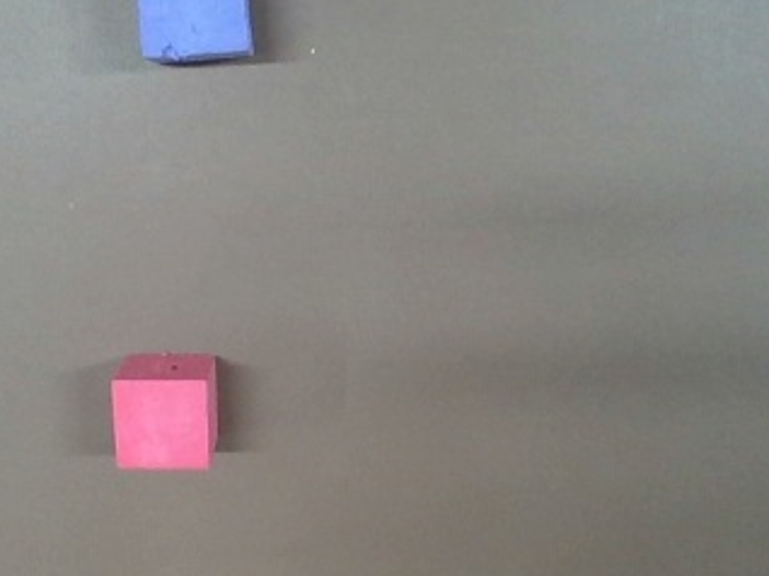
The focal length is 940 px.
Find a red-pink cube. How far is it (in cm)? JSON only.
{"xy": [163, 393], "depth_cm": 58.7}
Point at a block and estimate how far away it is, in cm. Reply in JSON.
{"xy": [194, 6], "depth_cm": 52.7}
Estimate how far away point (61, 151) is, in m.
0.607
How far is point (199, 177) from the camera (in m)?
0.609
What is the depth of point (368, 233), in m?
0.614
